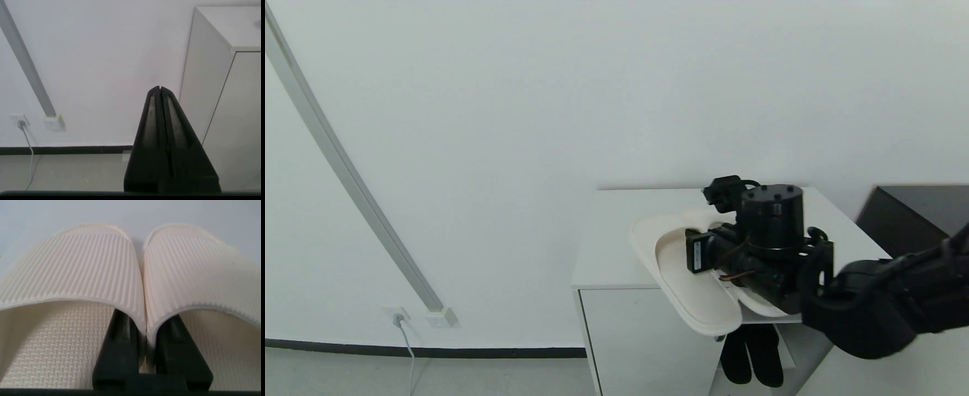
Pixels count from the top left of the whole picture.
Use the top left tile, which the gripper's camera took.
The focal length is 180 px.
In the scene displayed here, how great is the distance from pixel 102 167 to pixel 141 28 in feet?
2.704

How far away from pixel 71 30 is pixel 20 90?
1.297 ft

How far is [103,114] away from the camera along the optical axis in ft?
2.999

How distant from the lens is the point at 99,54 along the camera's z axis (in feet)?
2.291

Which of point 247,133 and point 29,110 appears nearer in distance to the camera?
point 247,133

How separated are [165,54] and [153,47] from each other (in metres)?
0.056

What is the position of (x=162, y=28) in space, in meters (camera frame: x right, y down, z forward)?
(0.112, -0.246, 0.622)

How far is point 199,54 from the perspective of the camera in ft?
1.732

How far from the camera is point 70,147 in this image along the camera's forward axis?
109.6 cm

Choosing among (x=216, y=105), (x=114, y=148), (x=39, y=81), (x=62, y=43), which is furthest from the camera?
(x=114, y=148)

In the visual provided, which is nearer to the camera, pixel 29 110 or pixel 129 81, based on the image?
pixel 129 81

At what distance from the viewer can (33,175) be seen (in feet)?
3.512

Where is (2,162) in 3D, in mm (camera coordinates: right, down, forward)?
(-781, 396, 1138)

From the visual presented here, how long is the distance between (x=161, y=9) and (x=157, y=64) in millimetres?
204

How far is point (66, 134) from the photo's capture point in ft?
3.379

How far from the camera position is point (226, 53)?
363mm

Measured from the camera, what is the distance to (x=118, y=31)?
637mm

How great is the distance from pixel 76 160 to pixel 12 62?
2.164ft

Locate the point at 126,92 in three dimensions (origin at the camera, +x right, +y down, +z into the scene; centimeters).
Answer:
(-1.7, -2.4, 81.5)

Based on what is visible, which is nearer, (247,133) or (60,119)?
(247,133)

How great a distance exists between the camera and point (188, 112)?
66.3 cm

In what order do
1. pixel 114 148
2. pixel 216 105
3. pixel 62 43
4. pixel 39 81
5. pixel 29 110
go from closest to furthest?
pixel 216 105 → pixel 62 43 → pixel 39 81 → pixel 29 110 → pixel 114 148

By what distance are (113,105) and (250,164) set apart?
632mm
